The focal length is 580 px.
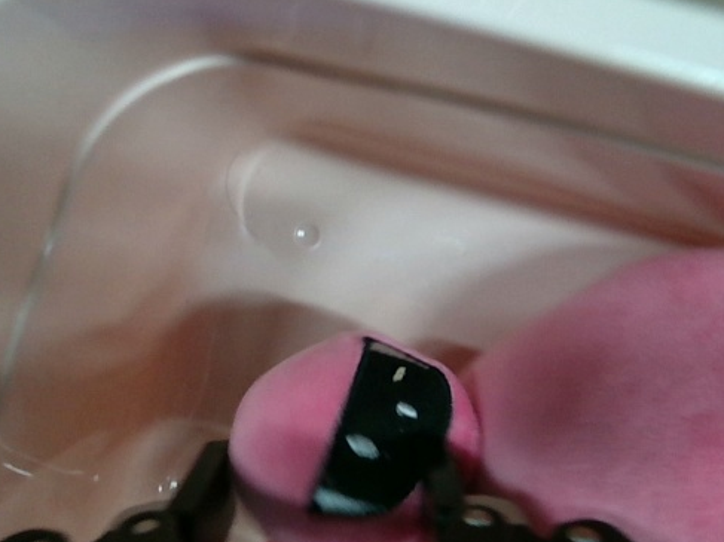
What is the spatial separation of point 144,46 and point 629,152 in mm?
110

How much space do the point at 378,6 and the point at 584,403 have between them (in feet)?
0.399

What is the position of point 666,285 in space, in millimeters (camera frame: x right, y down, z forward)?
(92, 4, 173)

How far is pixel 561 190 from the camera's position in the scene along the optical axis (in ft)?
0.685

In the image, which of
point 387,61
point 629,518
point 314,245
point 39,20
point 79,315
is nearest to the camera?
point 39,20

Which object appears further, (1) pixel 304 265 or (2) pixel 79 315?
(1) pixel 304 265

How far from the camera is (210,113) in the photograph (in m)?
0.172

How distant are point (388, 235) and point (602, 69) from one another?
0.510 ft

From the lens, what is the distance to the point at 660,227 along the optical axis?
0.214m

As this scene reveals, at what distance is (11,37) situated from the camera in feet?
0.310

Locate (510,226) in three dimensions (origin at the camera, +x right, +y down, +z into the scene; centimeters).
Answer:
(5.9, -1.8, 22.9)

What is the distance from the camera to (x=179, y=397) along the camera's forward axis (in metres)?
0.241

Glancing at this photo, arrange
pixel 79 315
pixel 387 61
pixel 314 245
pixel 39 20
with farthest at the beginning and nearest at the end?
pixel 314 245, pixel 79 315, pixel 387 61, pixel 39 20

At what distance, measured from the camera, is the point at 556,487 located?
0.147 m

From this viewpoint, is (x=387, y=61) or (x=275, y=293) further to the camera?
(x=275, y=293)

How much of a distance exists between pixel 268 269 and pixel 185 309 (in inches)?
1.46

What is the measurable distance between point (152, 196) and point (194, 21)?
0.297 ft

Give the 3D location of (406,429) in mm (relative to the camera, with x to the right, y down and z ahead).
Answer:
(11, 40, 145)

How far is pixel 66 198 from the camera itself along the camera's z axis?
0.460 ft

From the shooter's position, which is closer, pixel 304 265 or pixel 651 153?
pixel 651 153

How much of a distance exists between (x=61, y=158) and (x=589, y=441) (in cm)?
14.8

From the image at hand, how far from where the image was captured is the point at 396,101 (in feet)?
0.523

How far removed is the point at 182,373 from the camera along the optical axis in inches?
9.39
